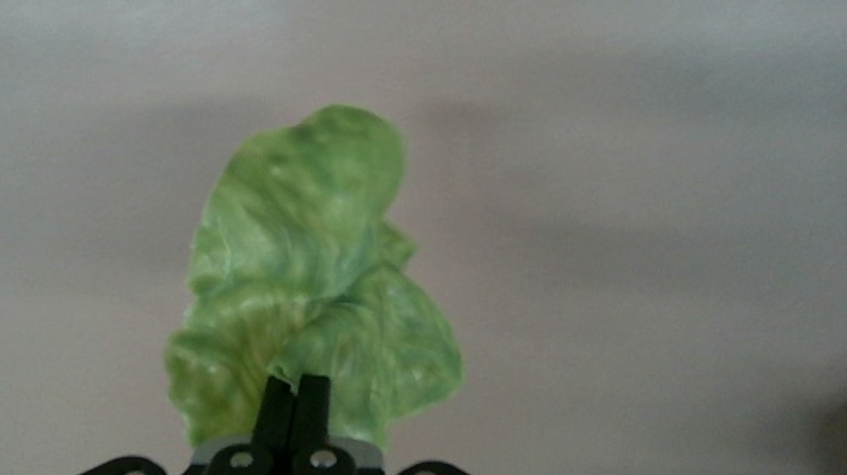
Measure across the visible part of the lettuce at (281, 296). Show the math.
Real size ≈ 7.0 cm
Edges: (181, 324), (408, 262)
Size in the image = √((408 - 181)² + (324 - 262)²) = 235 px
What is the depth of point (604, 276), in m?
0.341
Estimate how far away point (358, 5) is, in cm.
32.1
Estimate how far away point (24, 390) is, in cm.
40.3
